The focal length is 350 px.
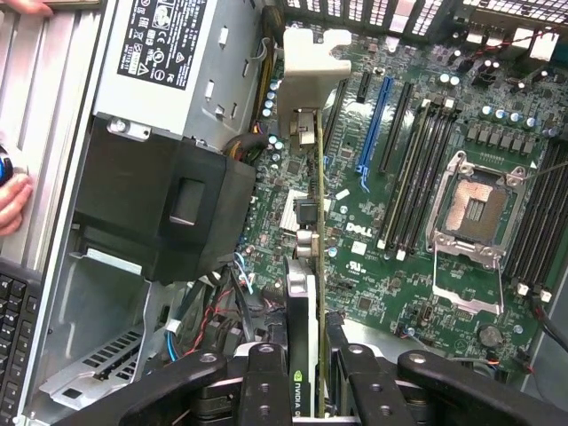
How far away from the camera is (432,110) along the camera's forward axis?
33.0 centimetres

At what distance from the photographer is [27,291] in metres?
0.432

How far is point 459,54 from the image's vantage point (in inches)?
12.77

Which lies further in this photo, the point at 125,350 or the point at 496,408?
the point at 125,350

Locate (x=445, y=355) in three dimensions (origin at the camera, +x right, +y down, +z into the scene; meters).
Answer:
(0.164, 0.139, 0.350)

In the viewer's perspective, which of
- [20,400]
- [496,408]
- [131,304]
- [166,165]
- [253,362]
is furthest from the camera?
[131,304]

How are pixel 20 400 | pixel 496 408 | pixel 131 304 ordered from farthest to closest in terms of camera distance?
pixel 131 304 > pixel 20 400 > pixel 496 408

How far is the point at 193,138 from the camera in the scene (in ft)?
0.805

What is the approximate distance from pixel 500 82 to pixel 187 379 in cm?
37.6

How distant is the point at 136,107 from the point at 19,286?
13.49 inches

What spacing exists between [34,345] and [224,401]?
0.238m

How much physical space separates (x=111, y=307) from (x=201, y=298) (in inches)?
3.37

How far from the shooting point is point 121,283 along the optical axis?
0.339 meters

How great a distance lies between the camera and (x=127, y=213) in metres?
0.236

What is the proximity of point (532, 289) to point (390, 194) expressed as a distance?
155 mm

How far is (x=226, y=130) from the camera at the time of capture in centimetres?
30.6

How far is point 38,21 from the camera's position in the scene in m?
0.404

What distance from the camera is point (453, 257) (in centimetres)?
34.4

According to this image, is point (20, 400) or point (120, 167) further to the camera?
point (20, 400)

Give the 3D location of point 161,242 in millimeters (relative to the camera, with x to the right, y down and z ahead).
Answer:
(-83, 17, 238)

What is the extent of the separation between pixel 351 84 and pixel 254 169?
0.131 m

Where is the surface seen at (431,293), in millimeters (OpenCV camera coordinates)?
(149, 76, 349)

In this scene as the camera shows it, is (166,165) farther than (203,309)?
No
